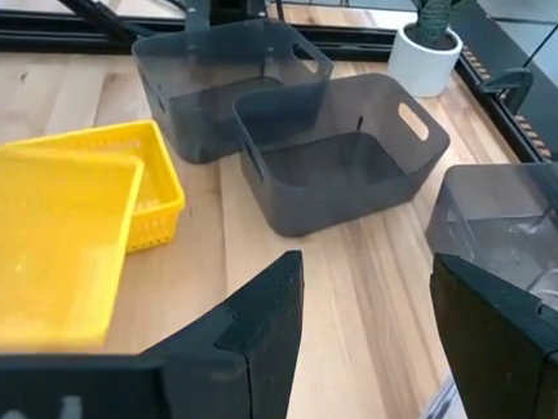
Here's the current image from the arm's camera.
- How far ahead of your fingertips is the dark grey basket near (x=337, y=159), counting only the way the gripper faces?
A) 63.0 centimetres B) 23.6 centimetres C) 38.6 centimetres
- C
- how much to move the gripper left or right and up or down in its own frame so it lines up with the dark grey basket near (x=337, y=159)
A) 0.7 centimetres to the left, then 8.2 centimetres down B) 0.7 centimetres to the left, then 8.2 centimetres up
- A
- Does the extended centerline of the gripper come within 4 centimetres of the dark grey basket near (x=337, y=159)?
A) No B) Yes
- A
